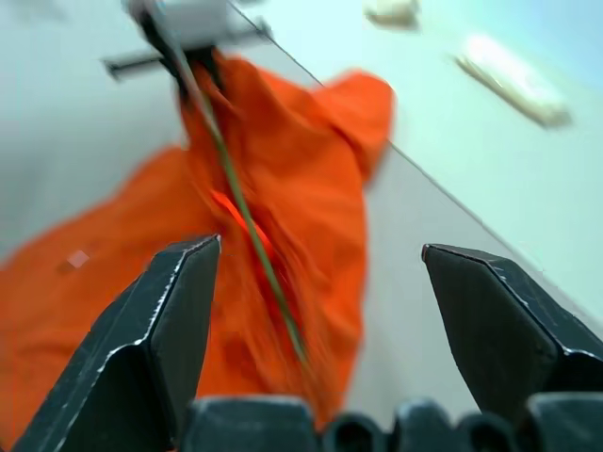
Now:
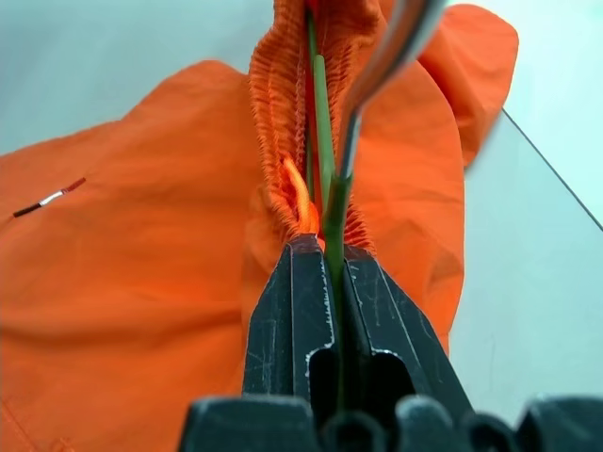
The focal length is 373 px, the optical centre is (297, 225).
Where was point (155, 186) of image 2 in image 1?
[152, 239]
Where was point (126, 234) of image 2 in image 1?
[138, 274]
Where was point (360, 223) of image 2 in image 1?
[283, 227]
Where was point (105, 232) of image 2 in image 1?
[123, 275]
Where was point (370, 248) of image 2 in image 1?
[291, 239]
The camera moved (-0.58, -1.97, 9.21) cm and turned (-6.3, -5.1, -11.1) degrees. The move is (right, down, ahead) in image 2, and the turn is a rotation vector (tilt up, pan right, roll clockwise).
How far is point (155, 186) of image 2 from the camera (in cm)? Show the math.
Same point in image 1: (152, 239)
Lens distortion: small
Corrected for the turn = (152, 239) rotated by (6.3, 5.1, 11.1) degrees = (192, 174)
Shift in x = 192 - 155 = 37 px
Pixels from centre = 192 - 297 = -105 px
Depth = (focal length * move right - pixels from centre * move ahead) / shift = (373 * (-0.58) - (-105) * 9.21) / 37 = (-216.34 - (-967.05)) / 37 = 750.71 / 37 = 20.3 cm
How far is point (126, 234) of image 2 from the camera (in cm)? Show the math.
Same point in image 1: (138, 274)
Lens distortion: small
Corrected for the turn = (138, 274) rotated by (6.3, 5.1, 11.1) degrees = (174, 205)
Shift in x = 174 - 126 = 48 px
Pixels from centre = 174 - 297 = -123 px
Depth = (focal length * move right - pixels from centre * move ahead) / shift = (373 * (-0.58) - (-123) * 9.21) / 48 = (-216.34 - (-1132.83)) / 48 = 916.49 / 48 = 19.1 cm
